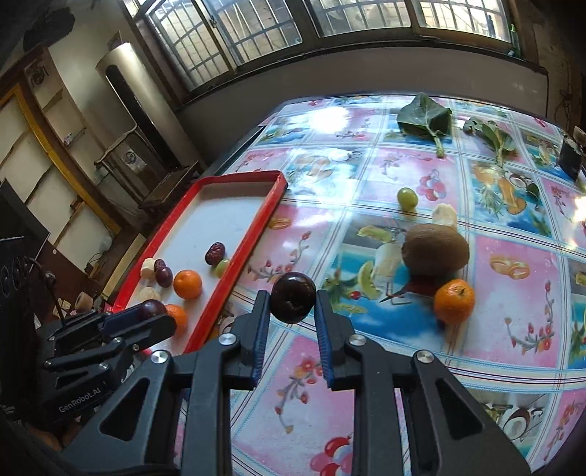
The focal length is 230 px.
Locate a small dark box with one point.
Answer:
[570,157]

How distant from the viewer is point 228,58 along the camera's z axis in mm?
1168

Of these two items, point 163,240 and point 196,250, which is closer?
point 196,250

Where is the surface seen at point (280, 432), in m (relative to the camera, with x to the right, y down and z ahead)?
(-0.008, 0.156, 0.134)

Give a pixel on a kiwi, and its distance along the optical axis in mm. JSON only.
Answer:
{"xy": [435, 254], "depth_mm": 149}

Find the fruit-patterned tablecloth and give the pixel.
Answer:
(513, 300)

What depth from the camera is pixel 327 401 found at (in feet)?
0.467

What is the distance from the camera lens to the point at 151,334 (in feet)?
0.431

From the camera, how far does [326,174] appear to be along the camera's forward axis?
317mm

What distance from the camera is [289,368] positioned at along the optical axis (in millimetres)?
171

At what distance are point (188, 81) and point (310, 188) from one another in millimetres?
2082

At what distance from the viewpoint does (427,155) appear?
0.270 meters

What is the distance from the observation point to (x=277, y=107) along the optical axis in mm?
629

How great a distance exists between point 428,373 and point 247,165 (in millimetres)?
444

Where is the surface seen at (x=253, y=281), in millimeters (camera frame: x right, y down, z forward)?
(-41, 44, 245)

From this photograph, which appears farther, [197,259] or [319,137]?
[319,137]

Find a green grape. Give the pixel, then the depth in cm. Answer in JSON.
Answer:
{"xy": [407, 197], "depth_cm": 21.5}

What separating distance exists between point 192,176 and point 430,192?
1.532 m

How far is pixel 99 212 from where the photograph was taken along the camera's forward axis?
1.392 meters

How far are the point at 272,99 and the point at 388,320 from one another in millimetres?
1491

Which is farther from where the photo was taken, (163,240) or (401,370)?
(163,240)

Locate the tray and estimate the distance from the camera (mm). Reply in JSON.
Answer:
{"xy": [238, 252], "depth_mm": 237}
